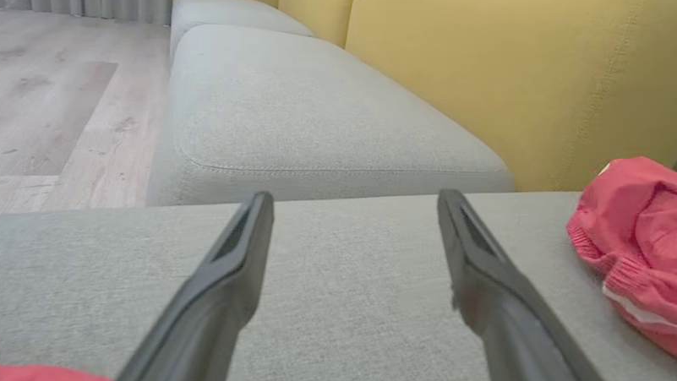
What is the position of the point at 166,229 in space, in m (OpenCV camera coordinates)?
(-0.129, 0.029, 0.317)

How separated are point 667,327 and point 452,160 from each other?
418mm

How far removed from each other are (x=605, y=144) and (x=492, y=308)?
72.7 centimetres

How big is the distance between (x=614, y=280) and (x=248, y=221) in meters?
0.268

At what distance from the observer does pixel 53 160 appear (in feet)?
3.599

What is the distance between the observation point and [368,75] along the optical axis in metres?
1.031

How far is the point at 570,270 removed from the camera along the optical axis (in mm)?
335

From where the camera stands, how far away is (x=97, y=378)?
18.0cm

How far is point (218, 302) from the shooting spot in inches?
2.74

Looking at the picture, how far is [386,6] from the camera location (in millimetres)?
1255

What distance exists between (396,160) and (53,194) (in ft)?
2.734

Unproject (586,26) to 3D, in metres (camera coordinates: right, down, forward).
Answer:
(0.401, -0.265, 0.635)

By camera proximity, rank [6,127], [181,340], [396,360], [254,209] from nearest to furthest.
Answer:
[181,340] < [254,209] < [396,360] < [6,127]

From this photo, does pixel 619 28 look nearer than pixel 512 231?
No

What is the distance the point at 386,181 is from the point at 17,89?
1577 mm

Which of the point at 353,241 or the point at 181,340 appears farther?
the point at 353,241

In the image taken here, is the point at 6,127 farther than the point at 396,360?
Yes

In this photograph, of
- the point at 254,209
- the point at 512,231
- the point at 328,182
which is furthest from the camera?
the point at 328,182

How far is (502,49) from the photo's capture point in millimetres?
795

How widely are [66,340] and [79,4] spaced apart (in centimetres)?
348.5

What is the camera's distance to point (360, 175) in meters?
0.576

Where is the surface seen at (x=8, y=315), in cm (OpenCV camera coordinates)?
(-17.5, 6.6, 22.2)

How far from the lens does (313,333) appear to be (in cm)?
23.7
